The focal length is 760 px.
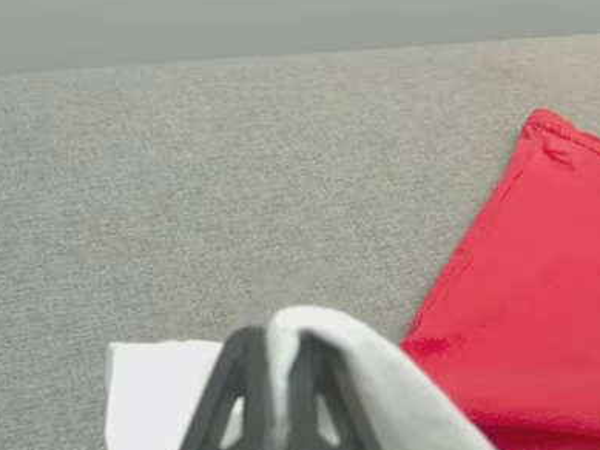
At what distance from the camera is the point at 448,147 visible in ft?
1.346

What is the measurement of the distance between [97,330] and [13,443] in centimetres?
5.4

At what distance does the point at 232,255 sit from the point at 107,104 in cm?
14.0

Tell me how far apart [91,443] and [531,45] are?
45.0 centimetres

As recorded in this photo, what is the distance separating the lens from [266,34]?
2.352 feet

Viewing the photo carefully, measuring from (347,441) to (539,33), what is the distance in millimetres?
826

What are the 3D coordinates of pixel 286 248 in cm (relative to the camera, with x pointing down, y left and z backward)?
(1.0, 0.6, -32.5)

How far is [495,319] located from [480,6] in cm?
55.5

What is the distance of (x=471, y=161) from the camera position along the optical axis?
403 millimetres

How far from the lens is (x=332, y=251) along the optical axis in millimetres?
328

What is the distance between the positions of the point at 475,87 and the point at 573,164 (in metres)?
0.099

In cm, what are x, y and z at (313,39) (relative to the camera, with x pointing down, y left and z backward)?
(-17.6, -1.2, -73.7)

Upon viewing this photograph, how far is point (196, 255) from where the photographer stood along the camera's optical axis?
313mm

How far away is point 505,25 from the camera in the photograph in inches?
32.11

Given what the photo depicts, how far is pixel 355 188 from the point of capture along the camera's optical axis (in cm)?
36.6

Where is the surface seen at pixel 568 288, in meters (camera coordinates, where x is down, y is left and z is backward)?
(0.028, -0.115, -0.330)

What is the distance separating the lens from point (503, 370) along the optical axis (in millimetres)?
279

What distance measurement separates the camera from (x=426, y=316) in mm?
300
